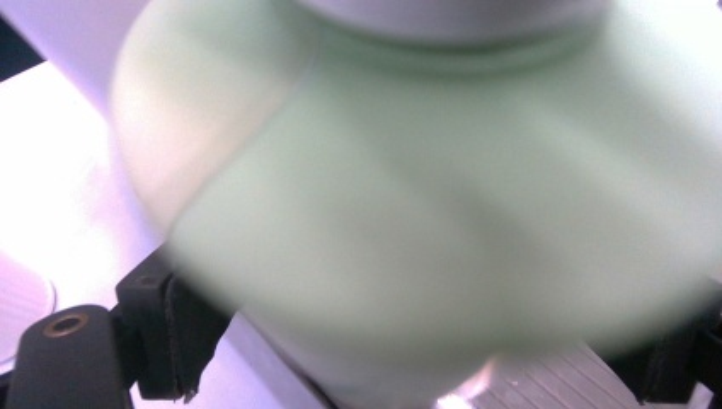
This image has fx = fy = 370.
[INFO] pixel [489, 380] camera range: 19.0 cm
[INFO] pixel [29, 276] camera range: 20.6 cm
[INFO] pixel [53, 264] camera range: 22.9 cm
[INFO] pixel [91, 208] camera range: 25.1 cm
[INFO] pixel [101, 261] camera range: 23.0 cm
